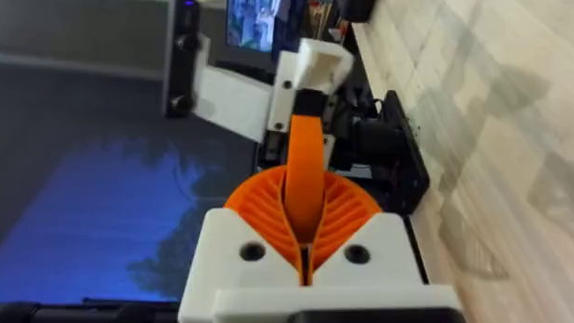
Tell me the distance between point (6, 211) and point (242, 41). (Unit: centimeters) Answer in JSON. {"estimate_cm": 203.7}
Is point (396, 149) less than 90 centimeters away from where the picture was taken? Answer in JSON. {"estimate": true}
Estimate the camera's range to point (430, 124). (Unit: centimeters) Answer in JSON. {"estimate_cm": 41.1}
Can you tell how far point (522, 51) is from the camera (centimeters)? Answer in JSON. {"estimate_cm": 26.9}
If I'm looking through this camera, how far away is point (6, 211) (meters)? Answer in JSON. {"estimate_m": 2.376}
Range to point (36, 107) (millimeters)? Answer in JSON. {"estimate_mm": 2950}
